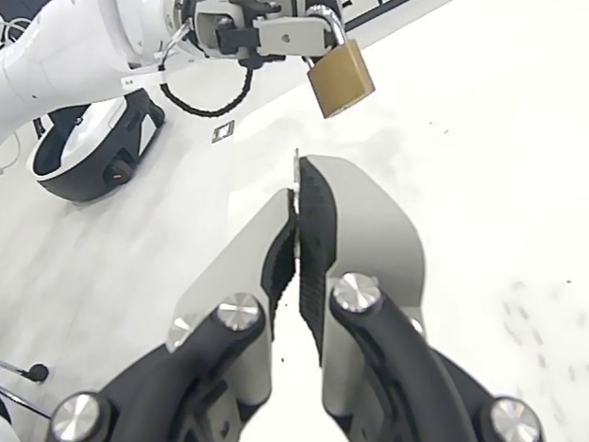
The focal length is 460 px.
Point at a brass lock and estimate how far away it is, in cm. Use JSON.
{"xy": [338, 79], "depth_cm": 27.1}
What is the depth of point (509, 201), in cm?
32.8
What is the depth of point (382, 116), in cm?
48.4
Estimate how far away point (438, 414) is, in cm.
6.7
